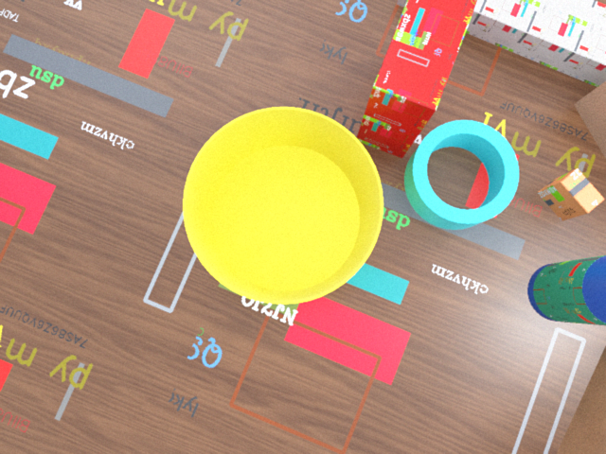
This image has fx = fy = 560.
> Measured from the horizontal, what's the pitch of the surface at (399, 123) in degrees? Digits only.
90
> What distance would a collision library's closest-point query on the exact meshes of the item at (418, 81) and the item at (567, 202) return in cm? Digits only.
14.4
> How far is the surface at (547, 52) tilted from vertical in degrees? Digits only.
0
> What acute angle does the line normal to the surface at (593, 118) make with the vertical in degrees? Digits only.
90
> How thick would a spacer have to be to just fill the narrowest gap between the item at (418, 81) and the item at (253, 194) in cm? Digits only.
2.2
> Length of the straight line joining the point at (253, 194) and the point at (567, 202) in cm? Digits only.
31.3
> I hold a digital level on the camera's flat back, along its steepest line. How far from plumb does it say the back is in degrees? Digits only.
83
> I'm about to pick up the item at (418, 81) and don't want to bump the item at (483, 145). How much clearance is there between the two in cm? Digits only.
0.7
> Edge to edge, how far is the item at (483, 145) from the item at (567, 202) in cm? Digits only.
3.7
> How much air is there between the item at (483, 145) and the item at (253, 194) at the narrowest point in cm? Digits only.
4.1
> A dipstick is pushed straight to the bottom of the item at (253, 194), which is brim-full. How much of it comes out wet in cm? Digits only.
8.3
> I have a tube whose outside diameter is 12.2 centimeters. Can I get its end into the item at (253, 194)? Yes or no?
yes
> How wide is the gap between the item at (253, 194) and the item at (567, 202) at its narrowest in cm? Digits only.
17.6
